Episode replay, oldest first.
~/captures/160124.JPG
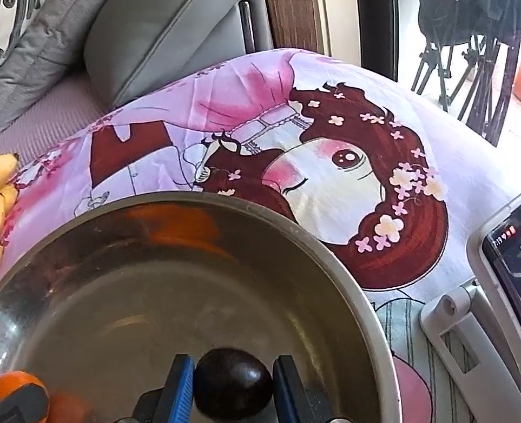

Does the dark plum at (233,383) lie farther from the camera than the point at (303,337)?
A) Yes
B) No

B

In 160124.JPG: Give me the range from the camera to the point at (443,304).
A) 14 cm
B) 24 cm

A

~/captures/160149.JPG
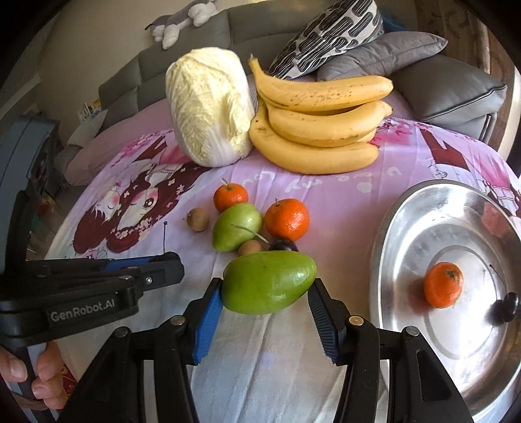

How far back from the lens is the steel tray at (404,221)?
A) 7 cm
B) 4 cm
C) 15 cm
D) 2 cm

C

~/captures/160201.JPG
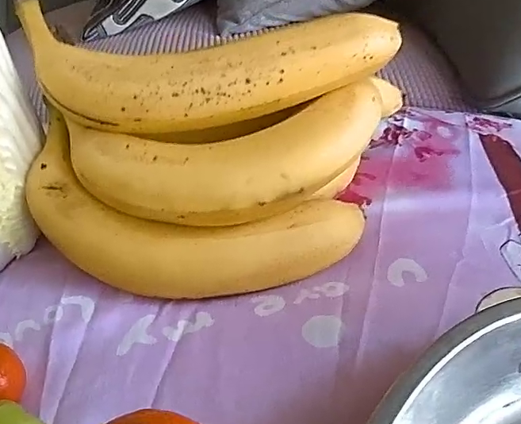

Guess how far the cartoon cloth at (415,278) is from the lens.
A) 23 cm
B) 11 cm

A

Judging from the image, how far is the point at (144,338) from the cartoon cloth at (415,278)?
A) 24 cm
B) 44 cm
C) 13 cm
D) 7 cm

C

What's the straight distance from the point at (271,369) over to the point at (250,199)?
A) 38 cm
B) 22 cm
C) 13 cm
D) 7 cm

D

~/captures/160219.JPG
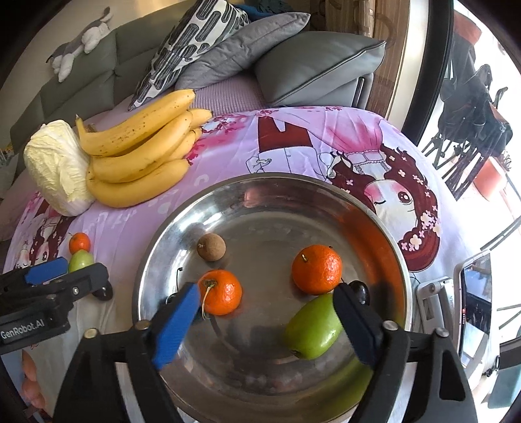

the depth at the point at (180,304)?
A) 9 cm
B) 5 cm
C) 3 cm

A

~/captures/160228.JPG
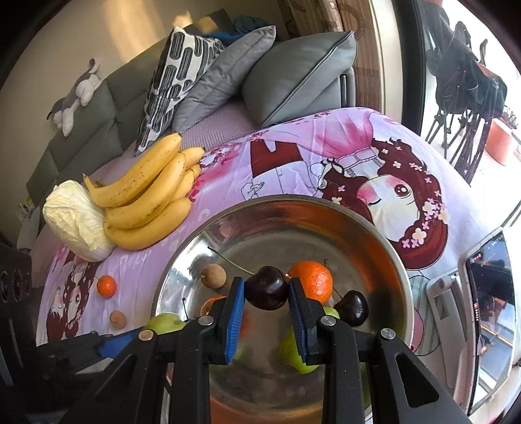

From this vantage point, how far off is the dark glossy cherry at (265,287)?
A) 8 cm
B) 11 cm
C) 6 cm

B

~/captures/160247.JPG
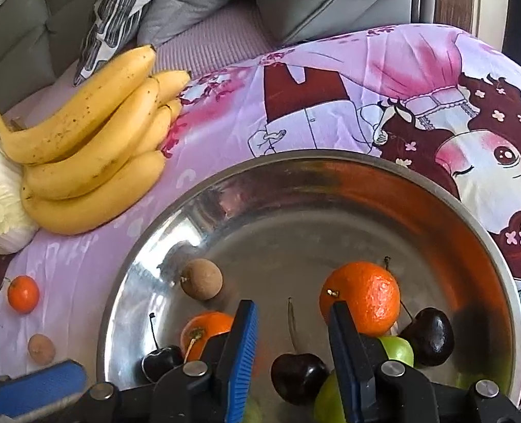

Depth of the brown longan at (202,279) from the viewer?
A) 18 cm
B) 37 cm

A

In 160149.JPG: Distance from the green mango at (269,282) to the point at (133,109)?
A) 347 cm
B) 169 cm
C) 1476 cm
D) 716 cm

B

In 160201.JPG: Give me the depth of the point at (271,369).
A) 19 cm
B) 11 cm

A

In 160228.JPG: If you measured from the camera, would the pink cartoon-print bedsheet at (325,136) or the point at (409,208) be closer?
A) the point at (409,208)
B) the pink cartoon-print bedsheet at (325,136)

A

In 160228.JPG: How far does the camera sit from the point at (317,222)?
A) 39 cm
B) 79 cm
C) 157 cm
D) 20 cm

D

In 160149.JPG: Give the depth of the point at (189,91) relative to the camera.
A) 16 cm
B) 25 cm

A

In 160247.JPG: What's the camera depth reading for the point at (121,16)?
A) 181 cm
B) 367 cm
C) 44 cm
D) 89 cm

C

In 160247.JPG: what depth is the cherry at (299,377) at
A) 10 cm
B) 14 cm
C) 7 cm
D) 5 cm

B

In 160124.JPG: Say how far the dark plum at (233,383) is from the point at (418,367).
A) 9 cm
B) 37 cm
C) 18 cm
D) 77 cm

A

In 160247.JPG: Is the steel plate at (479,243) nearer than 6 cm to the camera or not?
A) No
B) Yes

A

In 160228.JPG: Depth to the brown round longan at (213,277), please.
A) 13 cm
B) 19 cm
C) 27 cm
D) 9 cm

B

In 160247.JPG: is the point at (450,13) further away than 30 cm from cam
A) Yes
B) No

A

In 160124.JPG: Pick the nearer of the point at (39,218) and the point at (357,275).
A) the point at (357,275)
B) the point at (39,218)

A

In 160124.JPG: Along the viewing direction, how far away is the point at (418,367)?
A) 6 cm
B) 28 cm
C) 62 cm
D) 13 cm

D

